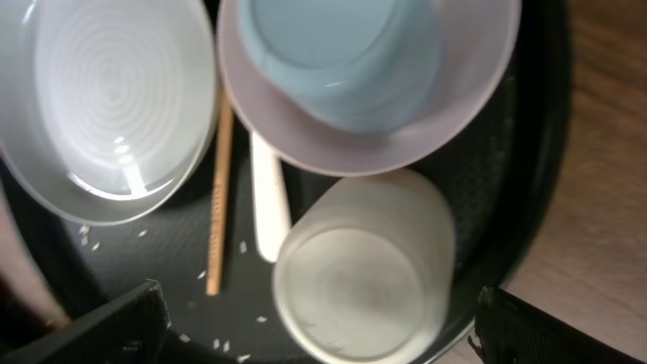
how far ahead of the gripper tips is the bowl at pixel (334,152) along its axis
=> Approx. 0.080 metres
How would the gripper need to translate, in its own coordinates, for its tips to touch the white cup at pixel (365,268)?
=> Right 0.014 metres, up 0.004 metres, forward 0.010 metres
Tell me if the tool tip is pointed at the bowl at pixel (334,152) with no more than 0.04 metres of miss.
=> Yes
